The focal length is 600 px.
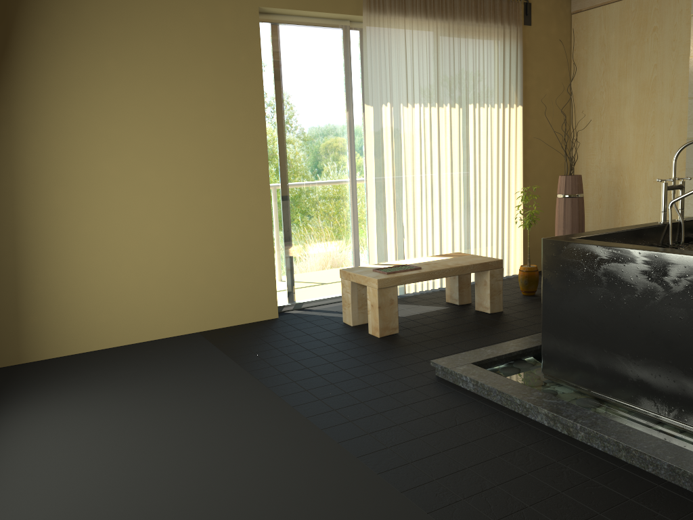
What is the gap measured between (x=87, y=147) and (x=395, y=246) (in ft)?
8.21

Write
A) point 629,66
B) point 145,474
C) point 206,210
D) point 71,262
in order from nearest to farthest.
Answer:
1. point 145,474
2. point 71,262
3. point 206,210
4. point 629,66

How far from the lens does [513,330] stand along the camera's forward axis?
4038 millimetres

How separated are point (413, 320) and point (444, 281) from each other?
108 centimetres

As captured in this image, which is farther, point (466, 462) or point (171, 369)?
point (171, 369)

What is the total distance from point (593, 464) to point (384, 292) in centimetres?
194

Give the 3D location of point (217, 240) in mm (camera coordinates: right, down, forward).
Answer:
(-939, -79, 4369)

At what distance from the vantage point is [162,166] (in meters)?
4.12

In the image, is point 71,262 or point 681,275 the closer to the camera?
point 681,275

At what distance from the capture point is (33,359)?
3850 mm

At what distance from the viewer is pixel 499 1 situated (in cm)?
537

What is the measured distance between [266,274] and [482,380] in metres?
2.13

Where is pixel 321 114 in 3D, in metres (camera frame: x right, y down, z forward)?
(-0.20, -1.10, 4.86)

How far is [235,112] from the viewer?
14.2 feet

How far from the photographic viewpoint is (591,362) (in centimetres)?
282

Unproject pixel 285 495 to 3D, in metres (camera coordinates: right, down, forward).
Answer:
(-0.22, 0.88, 2.15)

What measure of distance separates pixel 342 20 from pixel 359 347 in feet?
8.79

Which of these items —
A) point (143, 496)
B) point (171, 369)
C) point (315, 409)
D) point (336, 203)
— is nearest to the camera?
point (143, 496)

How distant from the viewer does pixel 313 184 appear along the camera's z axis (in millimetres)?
4893

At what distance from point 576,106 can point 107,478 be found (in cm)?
537

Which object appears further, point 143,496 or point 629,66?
point 629,66

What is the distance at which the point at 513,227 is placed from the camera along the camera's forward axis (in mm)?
5773

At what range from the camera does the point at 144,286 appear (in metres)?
4.14
